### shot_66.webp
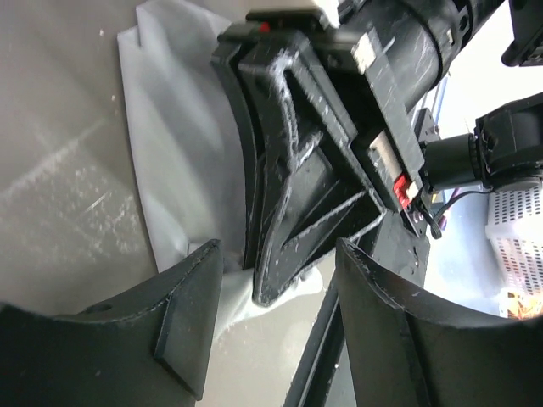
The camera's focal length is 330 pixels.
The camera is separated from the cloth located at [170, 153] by 16.4 cm.
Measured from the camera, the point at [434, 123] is 48.0 cm away.
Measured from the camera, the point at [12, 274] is 11.3 cm away.
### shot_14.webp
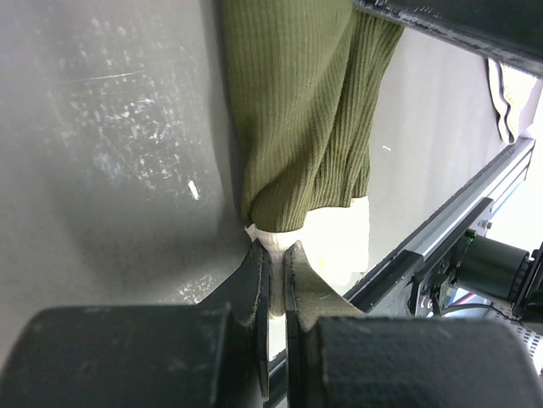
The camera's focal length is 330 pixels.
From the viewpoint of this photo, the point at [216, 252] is 13.6 cm away.
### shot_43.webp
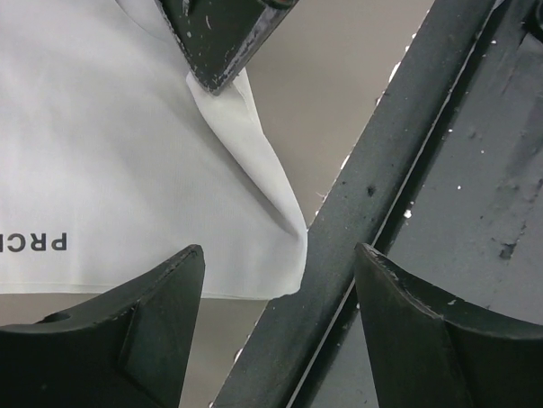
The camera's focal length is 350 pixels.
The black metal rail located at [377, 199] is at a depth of 18.8 cm.
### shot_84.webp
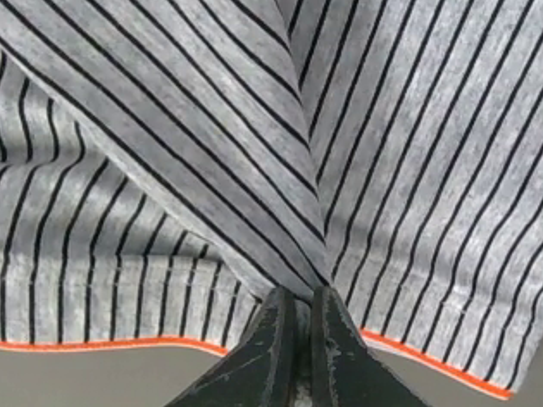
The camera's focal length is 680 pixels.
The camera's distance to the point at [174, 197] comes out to 16.3 cm.
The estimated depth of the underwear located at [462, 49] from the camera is 15.8 cm.
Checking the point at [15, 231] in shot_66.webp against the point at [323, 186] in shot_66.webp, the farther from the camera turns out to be the point at [323, 186] in shot_66.webp.
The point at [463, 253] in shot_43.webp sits 18.0 cm from the camera.
